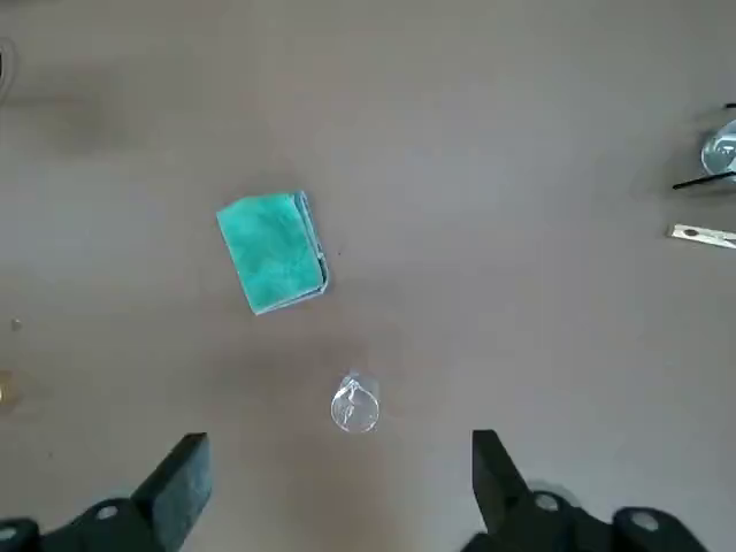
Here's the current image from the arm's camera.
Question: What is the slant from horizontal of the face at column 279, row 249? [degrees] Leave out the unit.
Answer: 6

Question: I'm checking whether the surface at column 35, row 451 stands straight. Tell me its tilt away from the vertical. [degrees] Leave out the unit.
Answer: 90

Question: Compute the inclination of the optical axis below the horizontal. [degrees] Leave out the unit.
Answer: 83

